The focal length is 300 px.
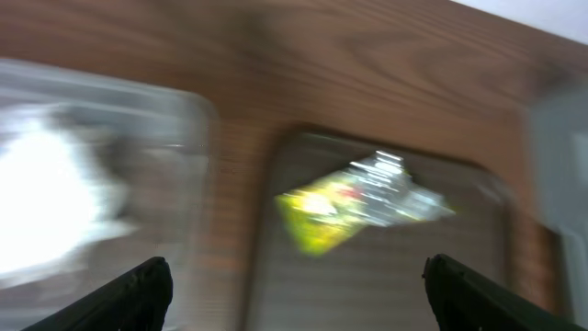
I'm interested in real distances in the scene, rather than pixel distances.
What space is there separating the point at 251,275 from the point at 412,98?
10.16 inches

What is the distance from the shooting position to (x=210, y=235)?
256 millimetres

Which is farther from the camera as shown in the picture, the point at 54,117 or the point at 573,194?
the point at 573,194

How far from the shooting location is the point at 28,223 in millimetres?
218

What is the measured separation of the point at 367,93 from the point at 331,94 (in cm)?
4.3

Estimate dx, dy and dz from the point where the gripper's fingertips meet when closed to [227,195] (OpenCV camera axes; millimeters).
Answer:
(-60, -8, 170)

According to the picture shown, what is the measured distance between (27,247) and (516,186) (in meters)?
0.498

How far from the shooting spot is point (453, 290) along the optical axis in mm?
80

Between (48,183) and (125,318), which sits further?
(48,183)

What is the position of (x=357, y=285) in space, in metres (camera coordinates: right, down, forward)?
(0.060, 0.115, 0.286)

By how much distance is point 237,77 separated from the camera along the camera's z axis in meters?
0.287

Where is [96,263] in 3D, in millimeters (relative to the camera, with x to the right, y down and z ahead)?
(-153, 75, 227)

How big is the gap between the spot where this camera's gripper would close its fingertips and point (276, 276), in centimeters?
18.2

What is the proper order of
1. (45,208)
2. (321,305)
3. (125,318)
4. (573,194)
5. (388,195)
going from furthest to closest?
(573,194)
(388,195)
(321,305)
(45,208)
(125,318)

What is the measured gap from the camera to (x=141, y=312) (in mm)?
79

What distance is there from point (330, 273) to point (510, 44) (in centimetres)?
39.9

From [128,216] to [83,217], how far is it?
32mm

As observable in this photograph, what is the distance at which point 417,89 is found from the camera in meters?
0.347

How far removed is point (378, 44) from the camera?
13.45 inches

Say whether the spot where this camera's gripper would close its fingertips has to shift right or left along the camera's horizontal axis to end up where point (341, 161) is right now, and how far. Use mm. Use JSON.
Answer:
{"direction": "right", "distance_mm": 47}

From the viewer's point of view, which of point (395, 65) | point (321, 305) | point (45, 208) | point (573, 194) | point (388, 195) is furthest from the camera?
point (573, 194)

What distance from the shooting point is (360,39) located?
0.335 metres

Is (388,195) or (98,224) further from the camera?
(388,195)

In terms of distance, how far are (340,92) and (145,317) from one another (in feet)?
0.912

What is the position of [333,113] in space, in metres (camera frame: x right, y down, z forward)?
(0.038, -0.054, 0.310)

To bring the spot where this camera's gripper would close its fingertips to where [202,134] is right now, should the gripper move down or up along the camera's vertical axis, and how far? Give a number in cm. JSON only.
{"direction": "up", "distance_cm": 6.2}

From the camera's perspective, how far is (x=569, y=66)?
43.9cm
